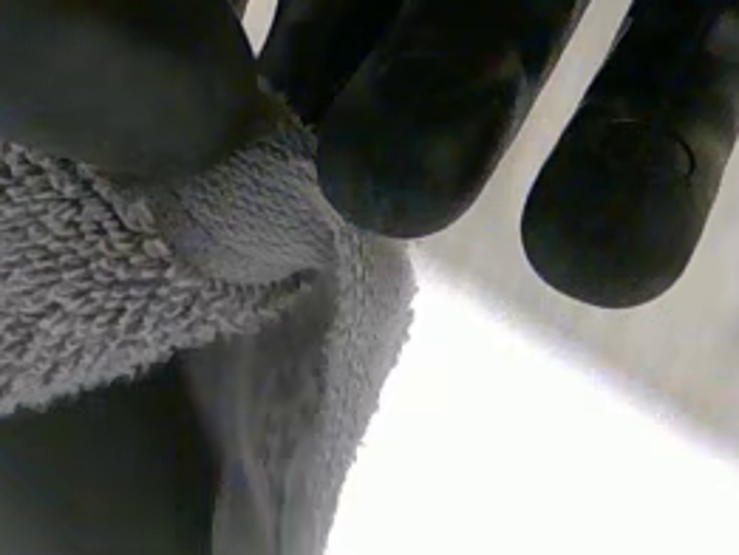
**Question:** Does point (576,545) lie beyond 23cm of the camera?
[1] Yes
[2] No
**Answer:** [1]

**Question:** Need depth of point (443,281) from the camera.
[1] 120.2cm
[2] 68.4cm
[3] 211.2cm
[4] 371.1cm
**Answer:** [2]

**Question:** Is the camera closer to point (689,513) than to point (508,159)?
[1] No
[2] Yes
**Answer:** [2]

